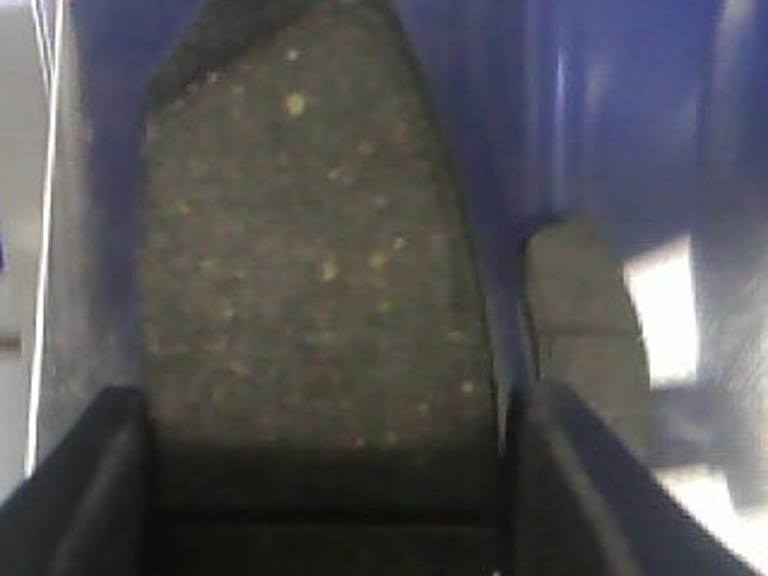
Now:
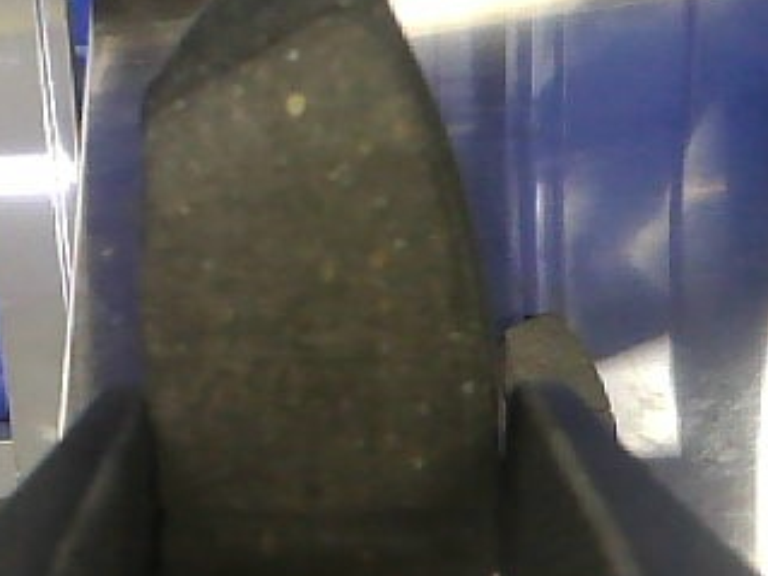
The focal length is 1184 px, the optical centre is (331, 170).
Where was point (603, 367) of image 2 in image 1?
[625, 270]
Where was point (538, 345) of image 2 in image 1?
[560, 254]
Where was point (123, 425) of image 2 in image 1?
on the gripper
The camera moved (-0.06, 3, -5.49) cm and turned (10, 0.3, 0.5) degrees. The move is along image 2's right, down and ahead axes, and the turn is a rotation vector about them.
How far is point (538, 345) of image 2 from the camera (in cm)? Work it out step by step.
Match in image 1: (560, 254)
Lens distortion: small
Without the rotation = (560, 254) rotated by (-10, -0.3, -0.5) degrees = (562, 464)
Disparity in y = 464 - 345 = 119 px
Pixels from centre = 464 - 170 = 294 px
Depth = (focal length × move down - pixels from centre × move ahead) / disparity = (1184 × 3 - 294 × (-5.49)) / 119 = (3552 - (-1614.06)) / 119 = 5166.06 / 119 = 43.4 cm
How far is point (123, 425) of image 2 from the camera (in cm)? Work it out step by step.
Match in image 1: it moves with the camera, so can't triangulate
Depth by eye ≈ 10.4 cm
